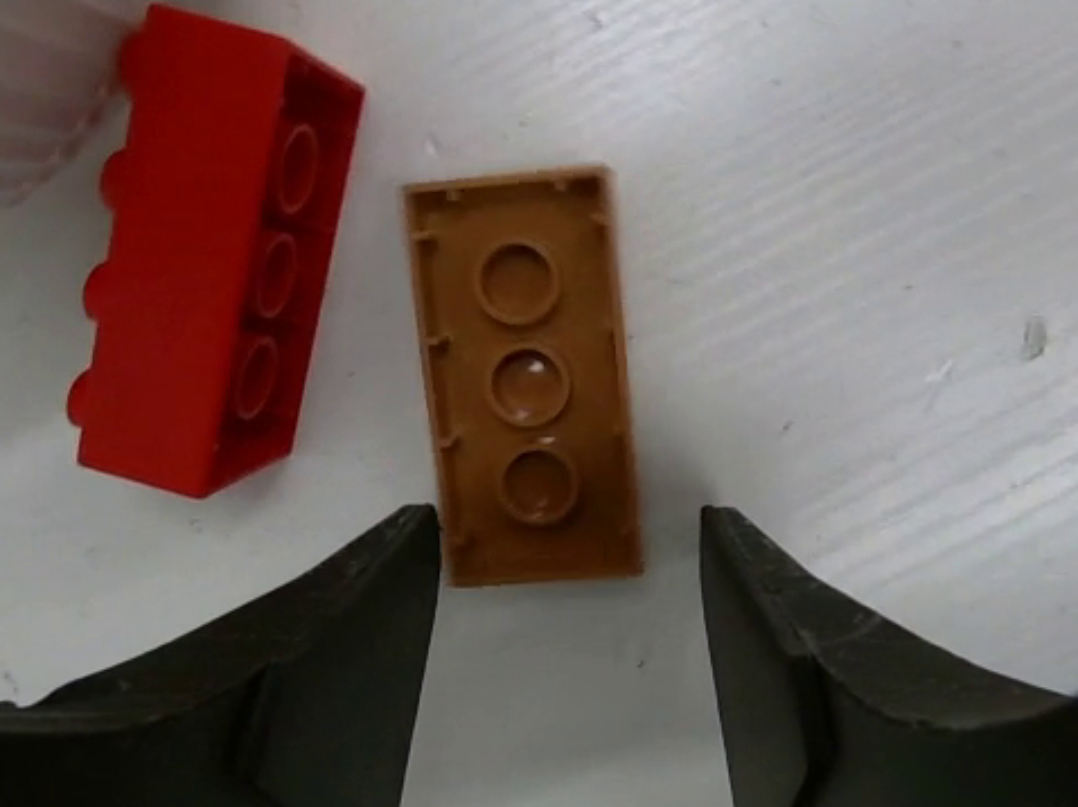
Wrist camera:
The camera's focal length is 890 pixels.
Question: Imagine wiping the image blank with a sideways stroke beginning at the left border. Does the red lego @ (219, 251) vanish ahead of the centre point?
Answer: yes

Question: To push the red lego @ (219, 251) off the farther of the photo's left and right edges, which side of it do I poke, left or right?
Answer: left

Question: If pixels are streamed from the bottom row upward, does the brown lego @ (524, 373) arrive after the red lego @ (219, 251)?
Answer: no

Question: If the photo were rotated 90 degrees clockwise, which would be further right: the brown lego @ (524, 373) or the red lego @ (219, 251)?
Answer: the red lego

